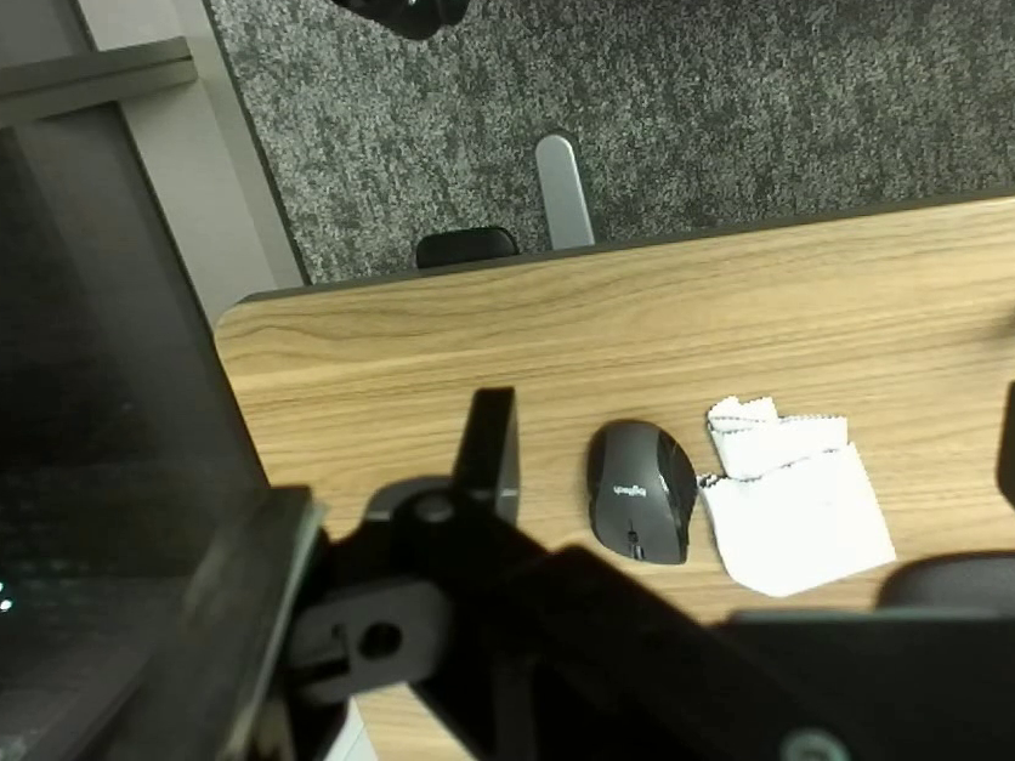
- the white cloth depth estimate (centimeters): 56.5
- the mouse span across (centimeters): 7.1
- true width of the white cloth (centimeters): 10.2
